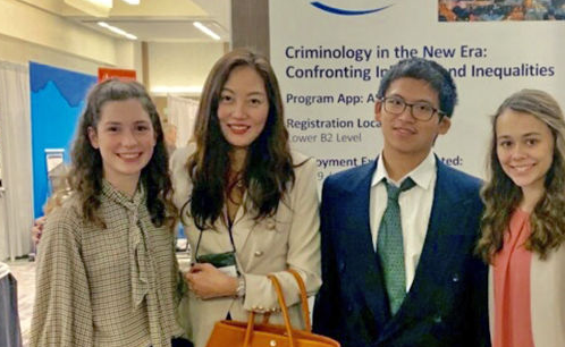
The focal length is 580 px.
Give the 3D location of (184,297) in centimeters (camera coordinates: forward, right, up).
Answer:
(172, -28, -36)

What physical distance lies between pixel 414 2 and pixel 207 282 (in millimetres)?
1590

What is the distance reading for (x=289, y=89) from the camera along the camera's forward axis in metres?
2.55

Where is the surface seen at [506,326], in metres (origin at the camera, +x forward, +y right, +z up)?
(1.39, 0.55, -0.37)

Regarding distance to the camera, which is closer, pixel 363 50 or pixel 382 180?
pixel 382 180

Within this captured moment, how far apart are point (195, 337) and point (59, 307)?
38cm

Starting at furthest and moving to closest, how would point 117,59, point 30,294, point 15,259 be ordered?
1. point 117,59
2. point 15,259
3. point 30,294

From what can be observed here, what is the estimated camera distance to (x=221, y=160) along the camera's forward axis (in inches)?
65.2

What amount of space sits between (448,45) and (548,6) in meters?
0.45

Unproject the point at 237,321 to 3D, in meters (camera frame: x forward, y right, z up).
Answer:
(1.59, -0.12, -0.40)

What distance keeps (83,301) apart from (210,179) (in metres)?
0.45

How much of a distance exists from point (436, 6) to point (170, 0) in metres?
7.38

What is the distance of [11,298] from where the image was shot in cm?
422

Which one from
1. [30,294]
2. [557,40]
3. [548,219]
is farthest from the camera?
[30,294]

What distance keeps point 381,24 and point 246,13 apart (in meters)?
0.62

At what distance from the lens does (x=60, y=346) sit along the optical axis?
148 cm

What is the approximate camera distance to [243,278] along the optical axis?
155 cm

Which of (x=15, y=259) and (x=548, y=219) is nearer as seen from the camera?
(x=548, y=219)

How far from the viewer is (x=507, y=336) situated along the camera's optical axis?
1395mm

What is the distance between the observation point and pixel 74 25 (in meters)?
10.4

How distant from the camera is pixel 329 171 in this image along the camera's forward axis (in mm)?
2568

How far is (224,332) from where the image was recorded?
154cm

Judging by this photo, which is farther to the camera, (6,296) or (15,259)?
(15,259)
